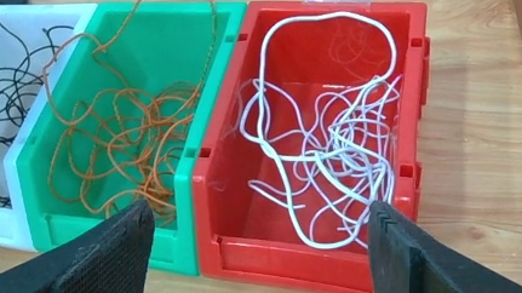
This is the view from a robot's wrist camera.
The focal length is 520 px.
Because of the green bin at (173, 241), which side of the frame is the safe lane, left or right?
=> Right.
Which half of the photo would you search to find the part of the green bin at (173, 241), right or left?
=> Left.
